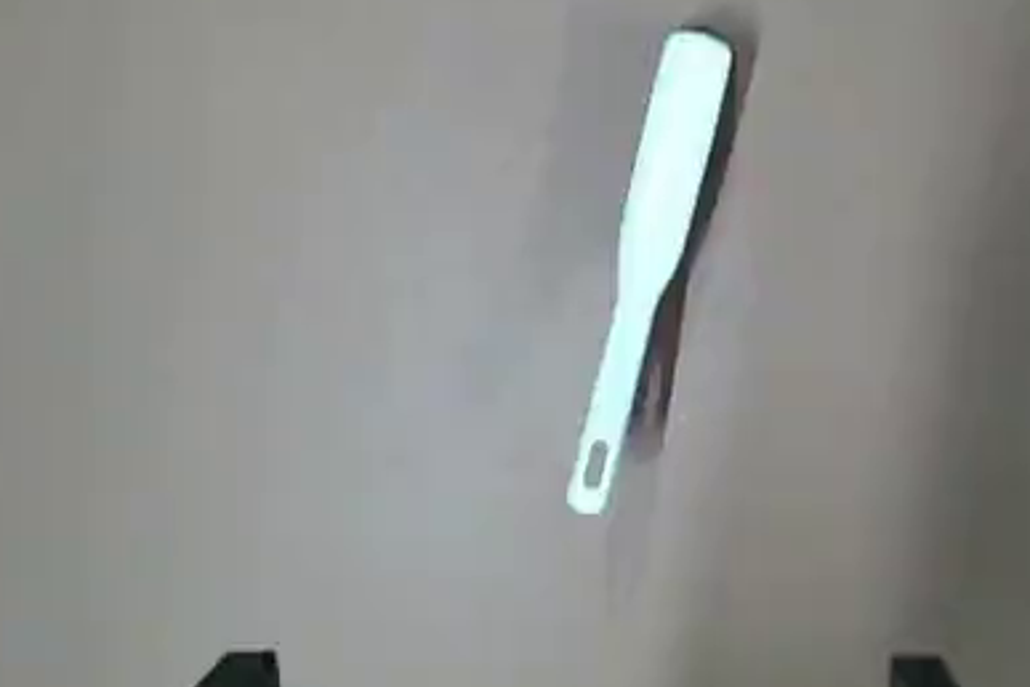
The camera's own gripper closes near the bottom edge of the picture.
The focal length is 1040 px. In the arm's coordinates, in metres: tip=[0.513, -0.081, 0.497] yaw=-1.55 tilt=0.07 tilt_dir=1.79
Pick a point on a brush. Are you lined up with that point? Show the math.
Brush: pixel (648, 256)
Spot straight below the gripper: (699, 307)
Error right in the image ≈ -0.027 m
Error up in the image ≈ 0.035 m
Image right, in the arm's axes = (cos(yaw), sin(yaw)) = (cos(-1.55), sin(-1.55)) = (0.021, -1.000)
Image up, in the arm's axes = (-sin(yaw), cos(yaw)) = (1.000, 0.021)
Move = error right · image right + error up · image up = -0.027 · (0.021, -1.000) + 0.035 · (1.000, 0.021) = (0.034, 0.028) m
Goal = tip + move = (0.513, -0.081) + (0.034, 0.028) = (0.547, -0.053) m
Length of the move = √(0.034² + 0.028²) = 0.044 m
Lined up (within 0.02 m)? 0.044 ≥ 0.02, so no
